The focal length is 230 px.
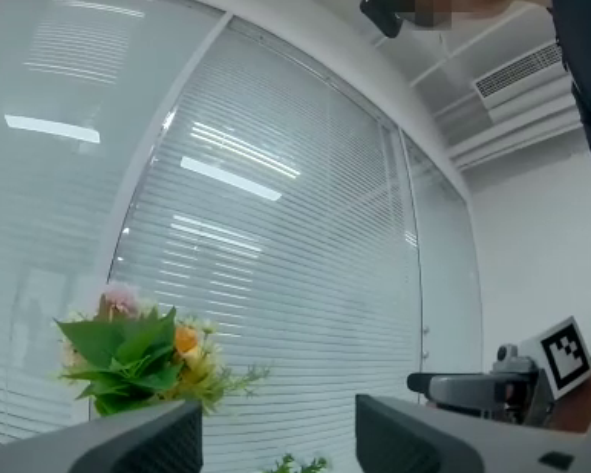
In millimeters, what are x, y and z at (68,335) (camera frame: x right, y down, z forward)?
(-226, 85, 152)

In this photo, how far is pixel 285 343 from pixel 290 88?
2.988 ft

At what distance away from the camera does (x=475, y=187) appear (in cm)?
203.6

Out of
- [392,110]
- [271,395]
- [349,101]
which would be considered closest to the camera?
[271,395]

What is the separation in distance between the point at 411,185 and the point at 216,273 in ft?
3.65

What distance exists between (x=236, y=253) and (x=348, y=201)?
471 mm

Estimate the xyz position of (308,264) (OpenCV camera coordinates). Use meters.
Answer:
(0.035, 0.073, 0.618)

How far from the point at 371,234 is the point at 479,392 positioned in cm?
71.6

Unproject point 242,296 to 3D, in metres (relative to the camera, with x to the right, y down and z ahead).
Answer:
(-0.116, 0.128, 0.480)

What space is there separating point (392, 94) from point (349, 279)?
5.122 feet

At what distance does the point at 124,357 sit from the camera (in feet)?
0.51

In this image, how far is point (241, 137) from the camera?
63.2 cm

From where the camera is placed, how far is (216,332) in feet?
1.37

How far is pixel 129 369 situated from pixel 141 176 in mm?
413

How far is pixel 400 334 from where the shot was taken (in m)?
0.76

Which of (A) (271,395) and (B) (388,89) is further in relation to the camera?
(B) (388,89)

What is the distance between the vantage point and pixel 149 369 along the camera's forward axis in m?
0.17

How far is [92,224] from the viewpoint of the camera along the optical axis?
343mm

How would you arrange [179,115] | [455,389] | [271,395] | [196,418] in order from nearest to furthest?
1. [196,418]
2. [455,389]
3. [271,395]
4. [179,115]

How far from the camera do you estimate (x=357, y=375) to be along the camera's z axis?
588mm

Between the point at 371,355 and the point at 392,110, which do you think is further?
the point at 392,110

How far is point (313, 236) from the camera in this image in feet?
2.17

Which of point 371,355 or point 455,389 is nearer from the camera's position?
point 455,389
